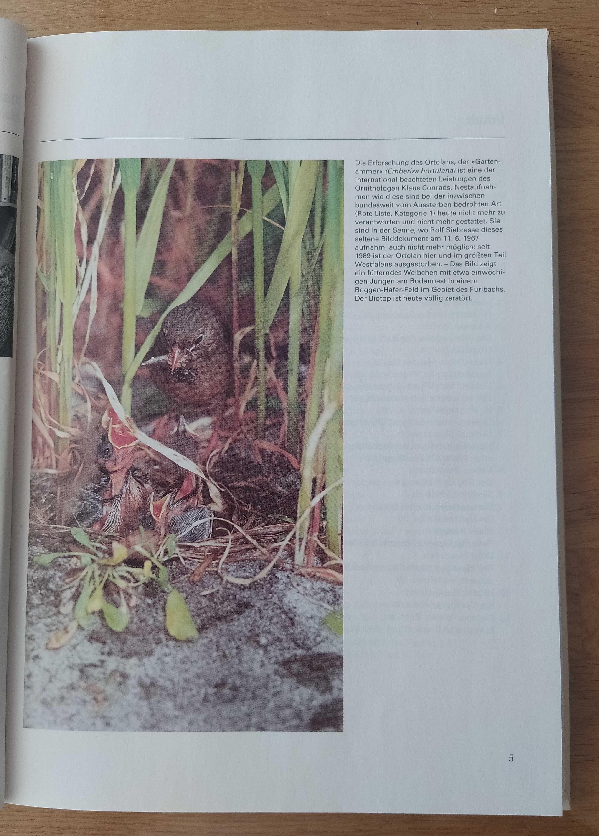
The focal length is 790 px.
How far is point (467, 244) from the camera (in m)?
0.30
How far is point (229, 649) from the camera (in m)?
0.29
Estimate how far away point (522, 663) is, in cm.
29.2
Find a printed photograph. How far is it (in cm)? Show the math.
Pixel: (188, 447)
Edges: (184, 727), (192, 163)
Apparent span = √((192 - 184)² + (727 - 163)²) = 564 px
Actual span ≈ 21.6 cm
Distance = focal length · actual span / apparent span = 790 · 21.6 / 564 = 30.3 cm
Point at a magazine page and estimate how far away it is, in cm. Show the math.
Pixel: (287, 429)
Edges: (281, 809), (287, 37)
Apparent span = √((287 - 281)² + (809 - 37)²) = 772 px
Actual span ≈ 29.5 cm
Distance = focal length · actual span / apparent span = 790 · 29.5 / 772 = 30.2 cm
